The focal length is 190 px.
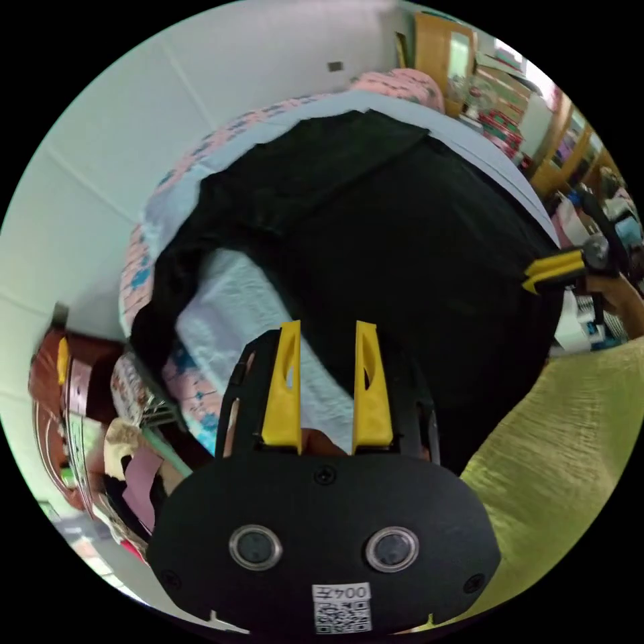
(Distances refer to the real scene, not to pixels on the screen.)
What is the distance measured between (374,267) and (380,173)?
1.015 ft

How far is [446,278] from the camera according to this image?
0.34m

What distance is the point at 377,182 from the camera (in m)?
0.40

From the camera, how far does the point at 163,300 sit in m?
0.37

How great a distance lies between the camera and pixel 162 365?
1.293 feet

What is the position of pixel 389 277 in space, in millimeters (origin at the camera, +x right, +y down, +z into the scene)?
(129, -101, 355)

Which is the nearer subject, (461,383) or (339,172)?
(461,383)

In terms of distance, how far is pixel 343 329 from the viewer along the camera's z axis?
34.6cm

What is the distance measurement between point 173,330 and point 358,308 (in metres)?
0.44

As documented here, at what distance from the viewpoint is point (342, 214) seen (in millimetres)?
390

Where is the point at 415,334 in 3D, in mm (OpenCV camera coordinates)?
(170, 11, 330)

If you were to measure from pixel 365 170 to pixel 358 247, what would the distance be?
10.36 inches

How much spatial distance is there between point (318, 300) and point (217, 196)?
461 mm

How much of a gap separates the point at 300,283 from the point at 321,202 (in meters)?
0.21

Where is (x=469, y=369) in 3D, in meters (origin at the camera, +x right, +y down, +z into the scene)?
(0.290, 0.082, 0.306)

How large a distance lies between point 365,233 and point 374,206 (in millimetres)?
88

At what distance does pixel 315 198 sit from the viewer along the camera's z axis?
15.47 inches

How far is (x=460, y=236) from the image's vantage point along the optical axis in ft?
1.16

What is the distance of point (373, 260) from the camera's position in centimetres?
36.5
